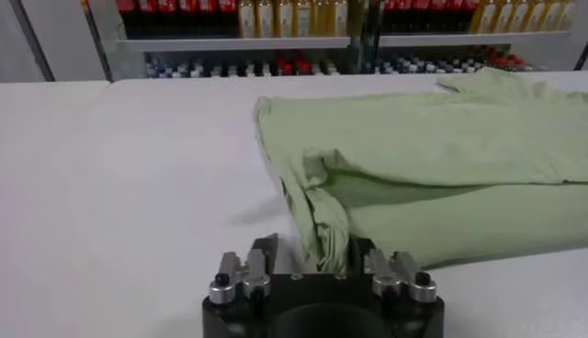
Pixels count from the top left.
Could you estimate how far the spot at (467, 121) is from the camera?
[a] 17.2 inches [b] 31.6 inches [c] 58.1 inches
a
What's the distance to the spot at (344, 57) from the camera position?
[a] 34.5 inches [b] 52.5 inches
b
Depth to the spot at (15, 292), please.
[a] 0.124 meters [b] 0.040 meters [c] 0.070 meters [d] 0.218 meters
d
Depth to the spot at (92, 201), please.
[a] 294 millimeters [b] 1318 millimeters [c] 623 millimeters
a
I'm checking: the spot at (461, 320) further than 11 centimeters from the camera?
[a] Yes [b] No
a
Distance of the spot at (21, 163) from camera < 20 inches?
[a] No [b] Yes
b
